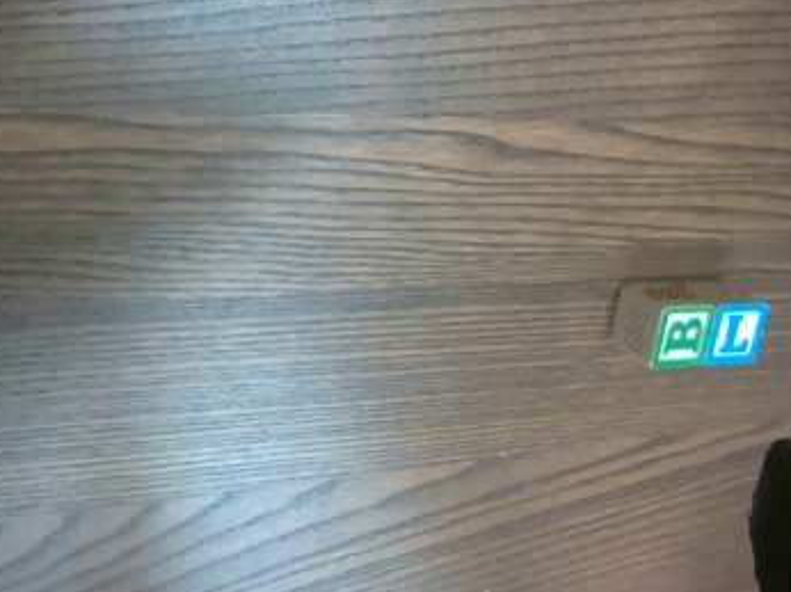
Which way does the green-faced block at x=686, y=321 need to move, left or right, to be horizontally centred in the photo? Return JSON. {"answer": "left"}
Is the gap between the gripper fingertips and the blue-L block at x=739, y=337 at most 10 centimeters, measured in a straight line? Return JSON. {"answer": false}
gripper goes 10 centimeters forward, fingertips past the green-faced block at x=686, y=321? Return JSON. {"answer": false}
